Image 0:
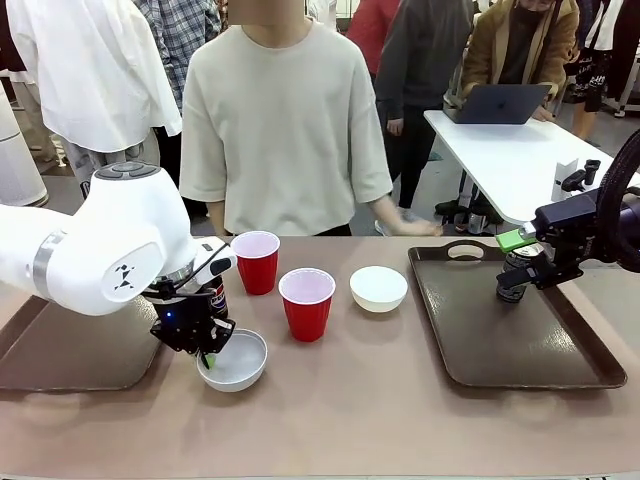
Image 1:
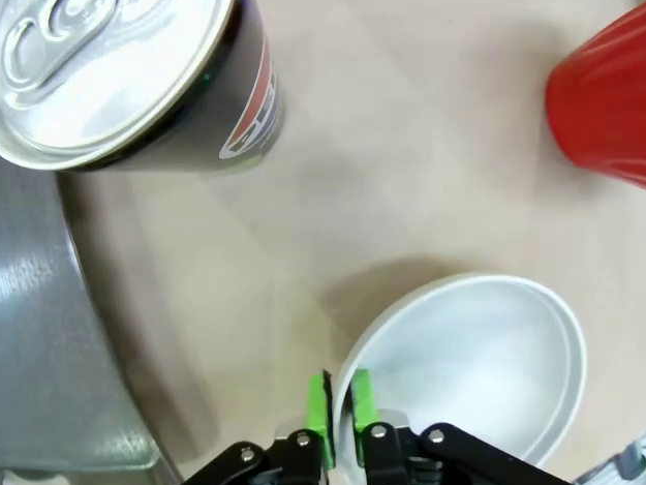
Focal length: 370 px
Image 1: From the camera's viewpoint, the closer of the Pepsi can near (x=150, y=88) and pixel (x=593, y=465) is the Pepsi can near (x=150, y=88).
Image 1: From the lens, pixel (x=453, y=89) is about 15.1 centimetres away.
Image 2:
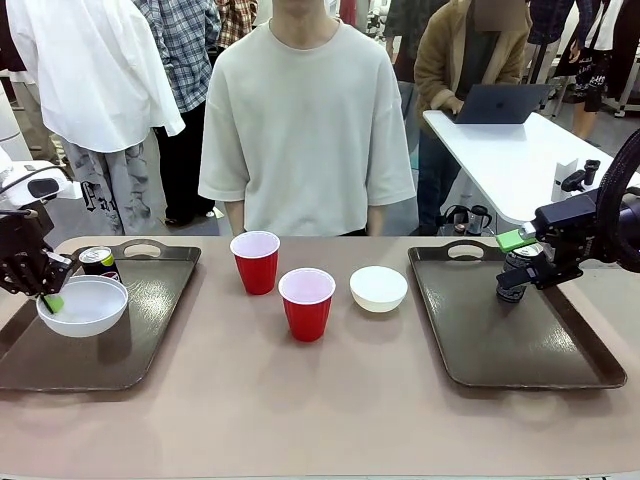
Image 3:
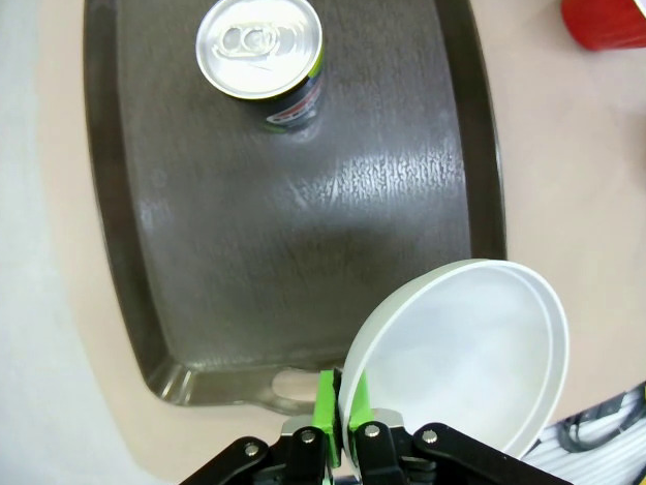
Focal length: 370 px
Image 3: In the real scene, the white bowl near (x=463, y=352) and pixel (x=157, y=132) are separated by 25.0 centimetres, point to point.
